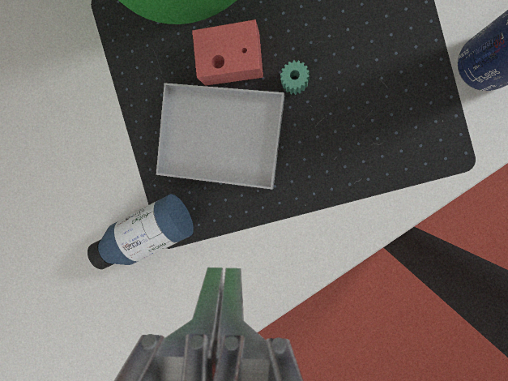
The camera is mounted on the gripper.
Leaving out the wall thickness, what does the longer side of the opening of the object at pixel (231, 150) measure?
12.0 cm

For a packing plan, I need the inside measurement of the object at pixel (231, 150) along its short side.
9.1 cm

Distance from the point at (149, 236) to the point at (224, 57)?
18.5 cm

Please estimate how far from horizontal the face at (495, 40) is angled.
90 degrees

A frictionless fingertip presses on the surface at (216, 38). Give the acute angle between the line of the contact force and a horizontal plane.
90 degrees

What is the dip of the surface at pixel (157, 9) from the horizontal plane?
86 degrees

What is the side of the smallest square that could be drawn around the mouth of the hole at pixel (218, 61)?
1.3 cm

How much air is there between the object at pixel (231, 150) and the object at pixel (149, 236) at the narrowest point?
1.8 cm

